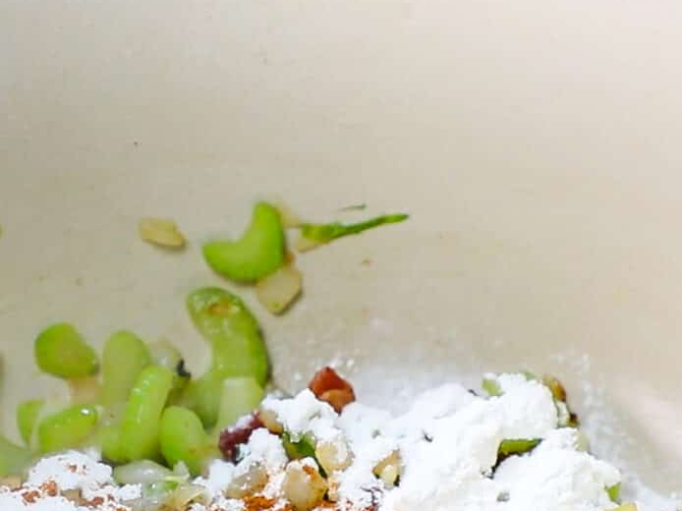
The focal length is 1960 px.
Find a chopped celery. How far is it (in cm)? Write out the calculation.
Pixel: (224, 347)
Edges: (213, 424), (229, 292)
Size in the image = sqrt((229 - 213)^2 + (424 - 292)^2) = 133 px
Real size: about 2.6 cm
Depth = focal length * real size / size in the image = 1960 * 2.6 / 133 = 38.3 cm
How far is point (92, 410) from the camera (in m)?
0.380
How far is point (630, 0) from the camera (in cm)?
35.8
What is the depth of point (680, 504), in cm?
37.0
